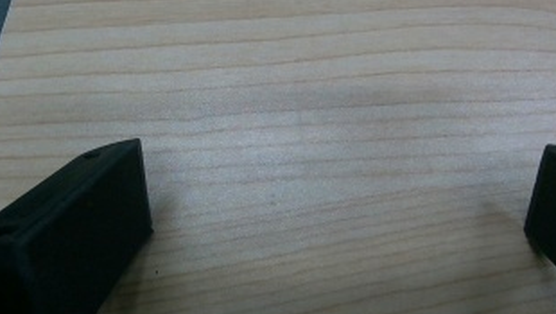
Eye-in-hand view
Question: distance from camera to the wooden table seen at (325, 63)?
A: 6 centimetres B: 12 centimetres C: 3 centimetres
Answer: B

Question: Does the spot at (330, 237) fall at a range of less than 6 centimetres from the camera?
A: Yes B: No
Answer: B

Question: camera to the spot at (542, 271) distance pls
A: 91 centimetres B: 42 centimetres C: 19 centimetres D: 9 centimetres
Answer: D

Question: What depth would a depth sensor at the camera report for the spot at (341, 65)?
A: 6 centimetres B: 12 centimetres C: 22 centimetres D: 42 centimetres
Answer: B

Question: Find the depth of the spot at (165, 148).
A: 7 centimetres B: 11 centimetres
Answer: B

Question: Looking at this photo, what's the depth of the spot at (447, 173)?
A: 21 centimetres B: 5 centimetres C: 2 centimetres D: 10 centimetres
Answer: D

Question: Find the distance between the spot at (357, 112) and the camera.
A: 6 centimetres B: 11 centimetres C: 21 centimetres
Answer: B

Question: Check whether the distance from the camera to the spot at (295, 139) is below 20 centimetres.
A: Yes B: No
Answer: A

